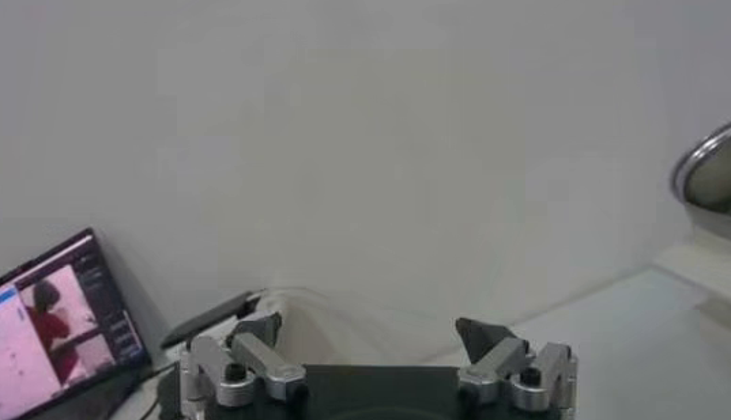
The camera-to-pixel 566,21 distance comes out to 60 cm.
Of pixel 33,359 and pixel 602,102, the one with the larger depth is pixel 33,359.
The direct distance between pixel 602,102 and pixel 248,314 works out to 59 cm.
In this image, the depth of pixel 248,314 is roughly 68 cm.
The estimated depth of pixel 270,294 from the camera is 72 cm.
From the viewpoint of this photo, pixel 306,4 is 62 cm away.
